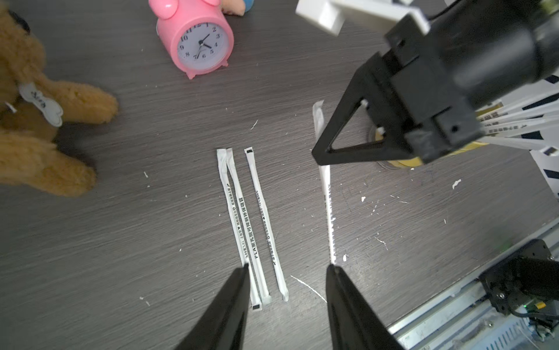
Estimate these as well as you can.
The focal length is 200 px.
Query: Is the pink alarm clock at (x=199, y=41) to the gripper's left or to its right?
Result: left
Query: Given the wrist camera frame, should the end effector be moved up or down to point directly at the pink alarm clock at (x=199, y=41)?
Result: up
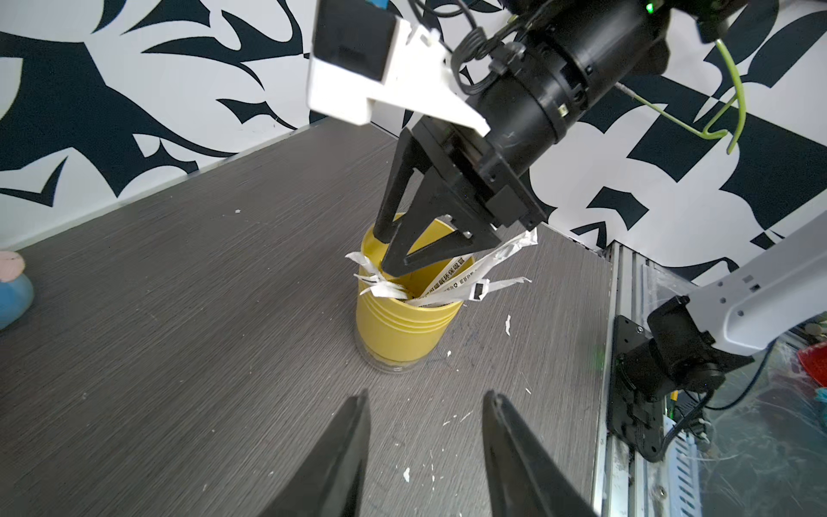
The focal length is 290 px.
Query: Is the cup at (x=403, y=326) to the gripper's left or to its right?
Result: left
